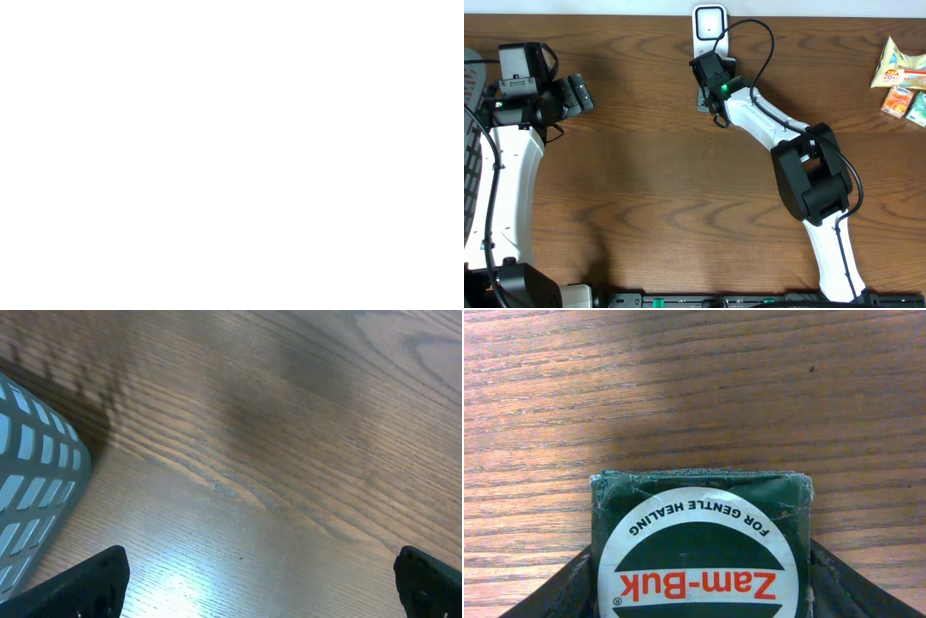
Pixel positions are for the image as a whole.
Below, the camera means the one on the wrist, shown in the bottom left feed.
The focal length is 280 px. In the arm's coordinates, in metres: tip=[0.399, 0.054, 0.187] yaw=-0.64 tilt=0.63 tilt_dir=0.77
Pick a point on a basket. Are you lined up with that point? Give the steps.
Basket: pixel (26, 481)
Where the gripper would land, going straight down: (235, 527)
Gap right in the image ≈ -0.139 m
Gap up in the image ≈ 0.034 m
Image right, in the arm's axes = (cos(yaw), sin(yaw)) = (cos(-0.64), sin(-0.64)) = (0.802, -0.597)
Image up, in the arm's axes = (-sin(yaw), cos(yaw)) = (0.597, 0.802)
Move = gap right × image right + gap up × image up = -0.139 × (0.802, -0.597) + 0.034 × (0.597, 0.802) = (-0.091, 0.110) m
Goal = tip + move = (0.399, 0.054) + (-0.091, 0.110) = (0.308, 0.164) m
Length of the move = √((-0.091)² + 0.110²) = 0.143 m
Lined up (within 0.02 m)? 0.143 ≥ 0.02, so no
